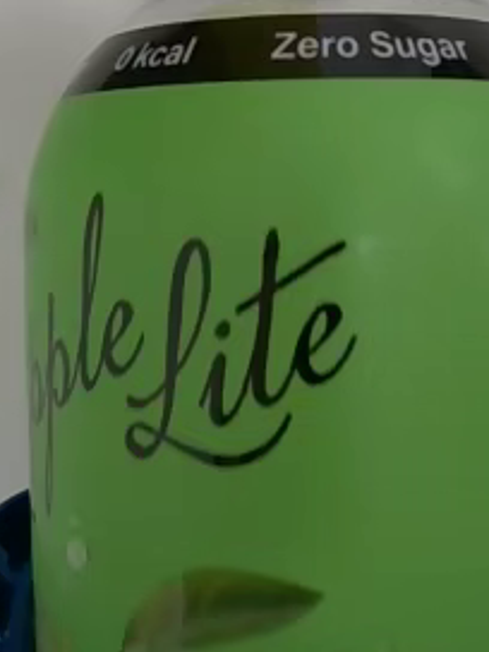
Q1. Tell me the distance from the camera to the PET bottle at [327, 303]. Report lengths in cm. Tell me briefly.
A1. 7.8cm or so.

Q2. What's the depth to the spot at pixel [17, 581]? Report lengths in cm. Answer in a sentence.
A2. The camera is 11.1cm from the spot at pixel [17, 581].

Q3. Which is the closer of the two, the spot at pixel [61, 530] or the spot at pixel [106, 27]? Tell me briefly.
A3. Should be the spot at pixel [61, 530].

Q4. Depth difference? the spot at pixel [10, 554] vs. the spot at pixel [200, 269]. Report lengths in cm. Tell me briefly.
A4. 3.6cm more distance.

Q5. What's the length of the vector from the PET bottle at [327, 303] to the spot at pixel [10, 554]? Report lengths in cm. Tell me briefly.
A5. roughly 5.7cm

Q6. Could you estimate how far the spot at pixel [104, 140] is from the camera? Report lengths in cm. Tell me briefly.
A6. 8.5cm from the camera.

